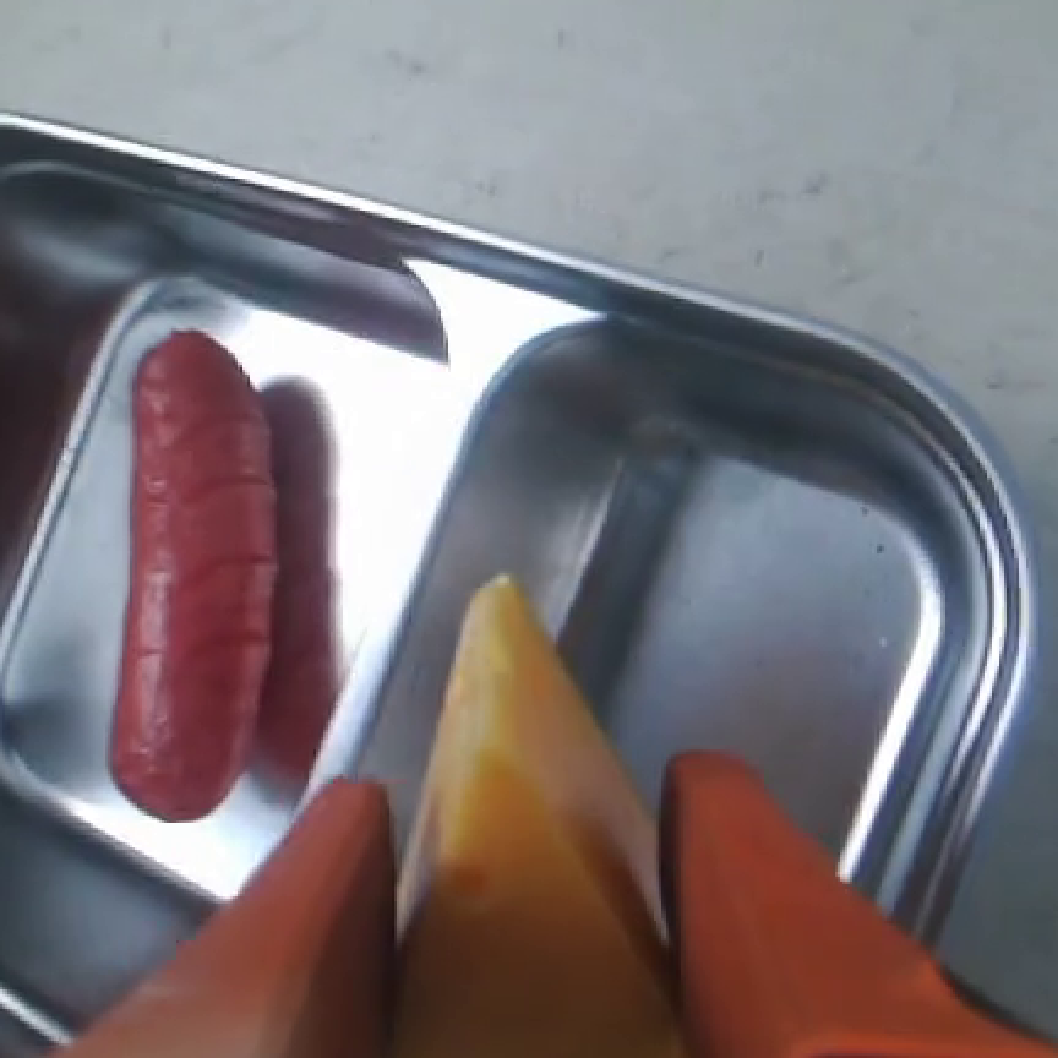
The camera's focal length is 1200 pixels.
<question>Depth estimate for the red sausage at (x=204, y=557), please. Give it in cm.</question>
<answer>About 23.5 cm.</answer>
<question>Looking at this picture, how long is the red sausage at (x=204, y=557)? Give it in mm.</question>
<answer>About 95 mm.</answer>
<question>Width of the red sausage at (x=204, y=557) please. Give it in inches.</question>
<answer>About 1.0 in.</answer>
